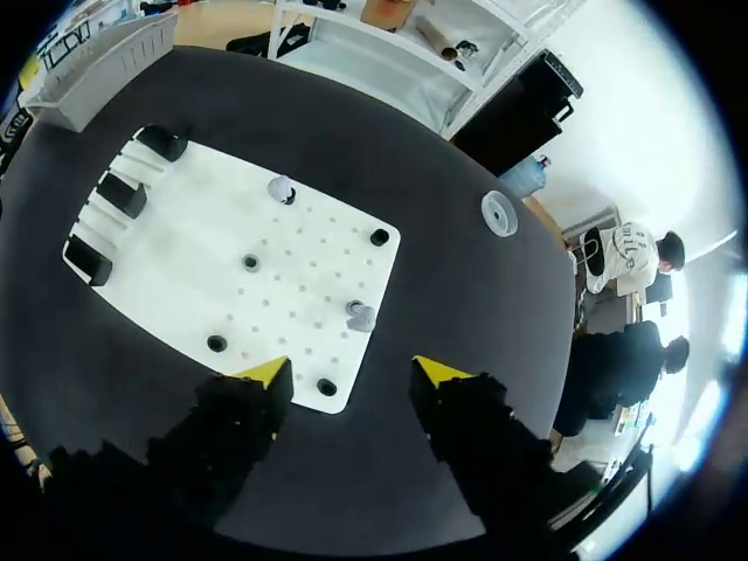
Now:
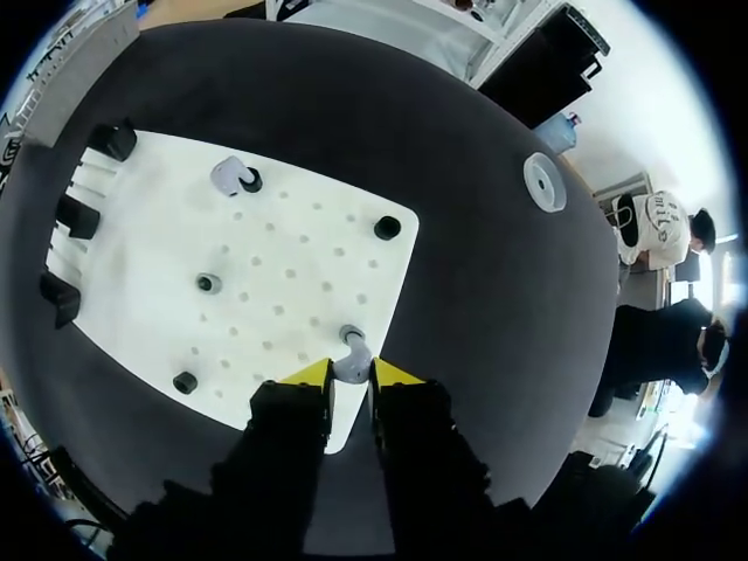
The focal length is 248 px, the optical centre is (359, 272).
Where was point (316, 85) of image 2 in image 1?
[330, 132]
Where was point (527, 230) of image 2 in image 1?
[483, 249]
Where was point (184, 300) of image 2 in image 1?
[225, 276]
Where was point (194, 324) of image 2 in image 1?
[232, 295]
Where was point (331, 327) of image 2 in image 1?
[339, 303]
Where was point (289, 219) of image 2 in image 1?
[313, 226]
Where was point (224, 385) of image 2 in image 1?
[251, 347]
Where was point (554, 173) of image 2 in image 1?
[508, 206]
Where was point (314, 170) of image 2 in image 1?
[330, 195]
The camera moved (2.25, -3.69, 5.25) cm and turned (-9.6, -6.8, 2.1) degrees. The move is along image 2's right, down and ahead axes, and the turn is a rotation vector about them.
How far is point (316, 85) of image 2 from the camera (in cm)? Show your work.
In image 1: (330, 132)
Lens distortion: too large to triangulate
Depth by eye ≈ 14.7 cm
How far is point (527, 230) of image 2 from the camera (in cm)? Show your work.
In image 1: (483, 249)
Lens distortion: too large to triangulate
Depth by eye ≈ 17.6 cm
